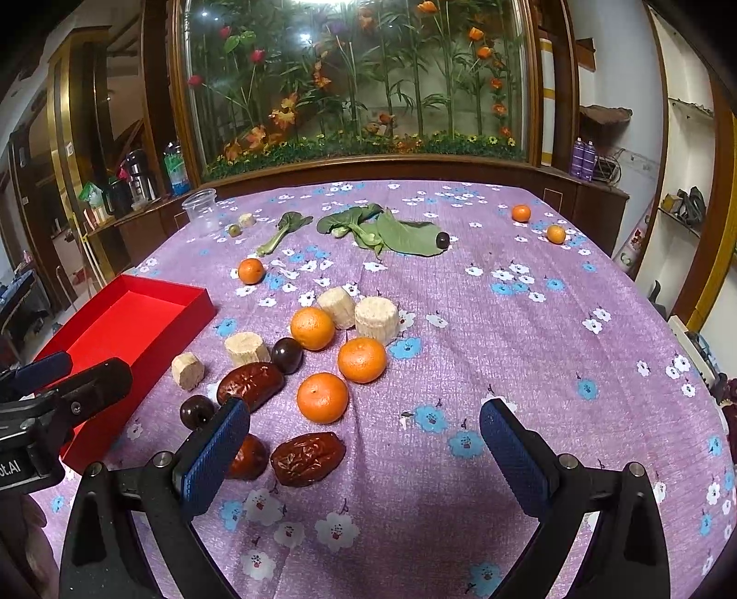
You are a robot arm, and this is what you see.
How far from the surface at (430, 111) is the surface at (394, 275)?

125.4 centimetres

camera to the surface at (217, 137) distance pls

114.1 centimetres

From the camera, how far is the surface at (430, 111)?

107.3 centimetres

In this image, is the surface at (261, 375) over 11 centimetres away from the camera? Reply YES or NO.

YES

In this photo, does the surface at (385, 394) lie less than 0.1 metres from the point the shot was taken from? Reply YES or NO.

NO

